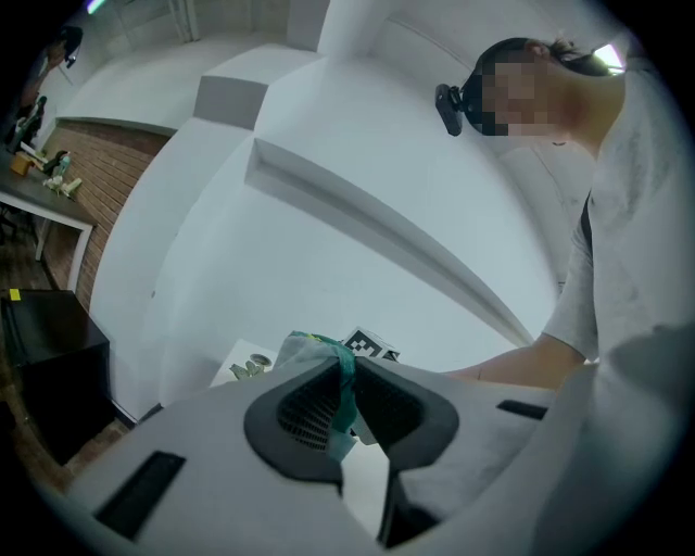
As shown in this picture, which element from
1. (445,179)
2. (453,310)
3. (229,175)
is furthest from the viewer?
(453,310)

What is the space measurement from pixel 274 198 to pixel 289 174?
0.150 m

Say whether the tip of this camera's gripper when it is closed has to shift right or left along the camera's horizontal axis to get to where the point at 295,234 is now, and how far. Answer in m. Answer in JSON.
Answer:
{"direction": "left", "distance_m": 0.240}

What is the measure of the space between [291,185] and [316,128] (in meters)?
0.298

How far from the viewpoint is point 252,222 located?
0.659 metres

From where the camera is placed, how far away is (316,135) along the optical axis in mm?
600

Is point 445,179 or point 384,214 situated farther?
point 445,179

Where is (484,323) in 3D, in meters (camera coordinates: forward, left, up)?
(1.103, -1.149, -0.383)

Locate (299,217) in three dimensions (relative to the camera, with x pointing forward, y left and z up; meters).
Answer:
(0.721, 0.222, 0.278)

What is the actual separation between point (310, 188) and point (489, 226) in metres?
1.237

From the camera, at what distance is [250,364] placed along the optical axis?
0.860ft

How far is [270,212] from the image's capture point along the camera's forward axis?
2.246 ft

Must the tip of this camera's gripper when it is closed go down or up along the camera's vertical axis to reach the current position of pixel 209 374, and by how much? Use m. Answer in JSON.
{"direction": "down", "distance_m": 0.398}

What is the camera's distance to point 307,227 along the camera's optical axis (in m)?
0.731

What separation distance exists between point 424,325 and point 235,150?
1.264m

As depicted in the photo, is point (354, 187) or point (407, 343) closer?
point (354, 187)

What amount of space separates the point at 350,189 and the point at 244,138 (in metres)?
0.505

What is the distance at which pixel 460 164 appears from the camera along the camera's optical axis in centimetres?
90.4

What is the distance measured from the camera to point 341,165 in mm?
626

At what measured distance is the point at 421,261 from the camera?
91.1 cm

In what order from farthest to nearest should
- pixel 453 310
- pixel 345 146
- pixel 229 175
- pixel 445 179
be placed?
pixel 453 310
pixel 445 179
pixel 345 146
pixel 229 175

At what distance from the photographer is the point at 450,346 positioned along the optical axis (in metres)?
0.963

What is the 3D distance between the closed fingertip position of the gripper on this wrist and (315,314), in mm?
639

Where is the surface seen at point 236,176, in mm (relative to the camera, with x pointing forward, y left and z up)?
(568, 482, 441)

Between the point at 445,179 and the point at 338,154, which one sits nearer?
the point at 338,154

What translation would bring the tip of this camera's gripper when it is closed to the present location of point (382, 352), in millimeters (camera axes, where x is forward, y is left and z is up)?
(104, -42, -52)

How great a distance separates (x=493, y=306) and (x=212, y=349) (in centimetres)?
194.3
